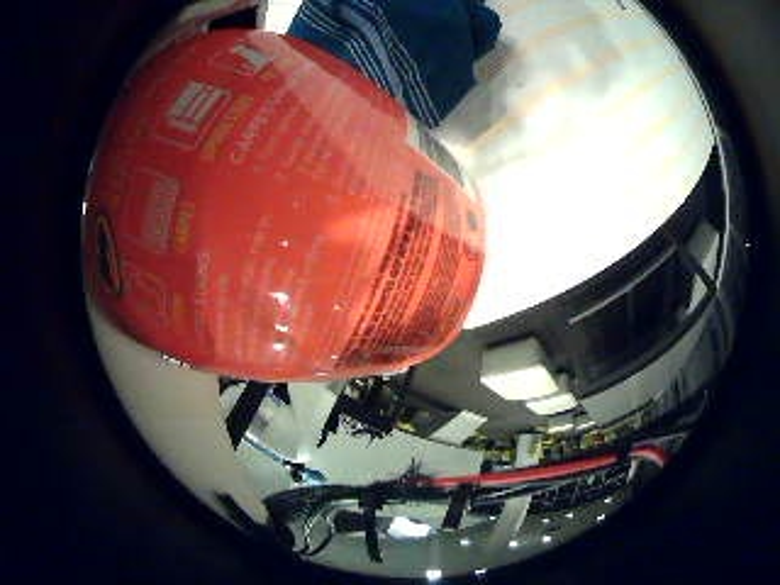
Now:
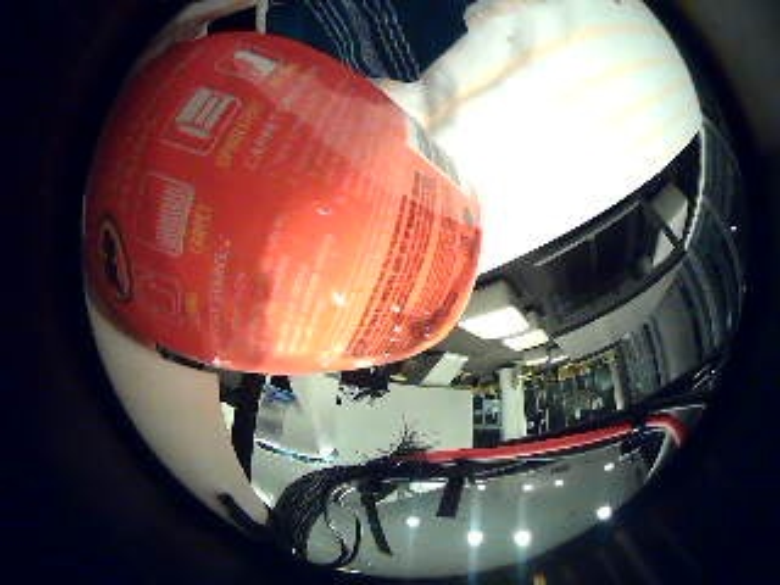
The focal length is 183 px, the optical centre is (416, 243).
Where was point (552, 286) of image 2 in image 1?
[585, 345]
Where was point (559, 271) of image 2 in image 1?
[594, 329]
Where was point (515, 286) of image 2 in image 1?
[546, 345]
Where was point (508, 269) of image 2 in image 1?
[539, 325]
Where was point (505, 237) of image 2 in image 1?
[527, 277]
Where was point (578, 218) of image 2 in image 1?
[603, 257]
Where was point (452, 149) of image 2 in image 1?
[472, 187]
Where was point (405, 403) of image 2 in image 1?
[407, 453]
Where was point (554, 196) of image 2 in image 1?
[575, 233]
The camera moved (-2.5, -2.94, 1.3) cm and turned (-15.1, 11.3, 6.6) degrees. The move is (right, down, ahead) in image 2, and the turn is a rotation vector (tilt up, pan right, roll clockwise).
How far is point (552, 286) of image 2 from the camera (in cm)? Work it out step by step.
Same point in image 1: (585, 345)
Lens distortion: too large to triangulate
Depth: about 147.6 cm
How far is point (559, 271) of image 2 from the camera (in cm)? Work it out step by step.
Same point in image 1: (594, 329)
Lens distortion: too large to triangulate
Depth: about 132.1 cm
